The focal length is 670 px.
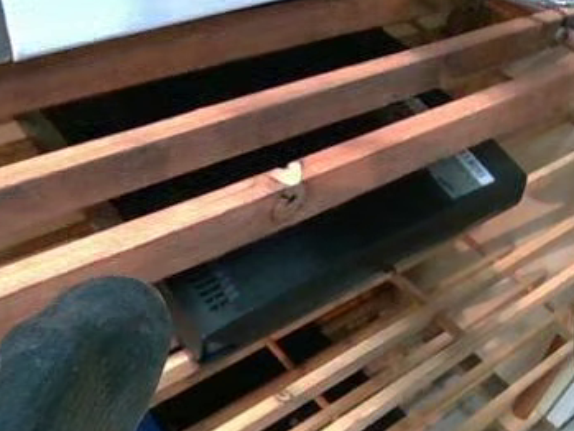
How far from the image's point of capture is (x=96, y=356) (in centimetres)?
7.7

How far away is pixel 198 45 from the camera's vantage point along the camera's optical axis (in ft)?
0.695

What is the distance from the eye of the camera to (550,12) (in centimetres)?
25.8

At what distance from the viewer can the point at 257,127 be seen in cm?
19.8

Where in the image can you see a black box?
[337, 244]

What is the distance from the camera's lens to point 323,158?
200 mm

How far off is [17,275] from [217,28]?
0.327 feet

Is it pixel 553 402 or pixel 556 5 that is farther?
pixel 553 402

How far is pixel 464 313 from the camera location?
41.4 centimetres

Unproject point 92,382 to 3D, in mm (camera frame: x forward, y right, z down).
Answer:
(76, -22, 19)

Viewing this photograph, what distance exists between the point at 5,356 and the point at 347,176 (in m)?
0.146

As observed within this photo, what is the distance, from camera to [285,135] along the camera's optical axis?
208 mm

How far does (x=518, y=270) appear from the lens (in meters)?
0.455

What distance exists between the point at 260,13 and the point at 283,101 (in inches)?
1.54

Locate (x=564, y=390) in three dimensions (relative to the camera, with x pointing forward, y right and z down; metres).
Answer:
(0.764, 0.326, 0.206)

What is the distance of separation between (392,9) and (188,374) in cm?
18.7

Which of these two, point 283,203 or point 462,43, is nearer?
point 283,203

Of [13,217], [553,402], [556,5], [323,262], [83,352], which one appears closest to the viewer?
[83,352]
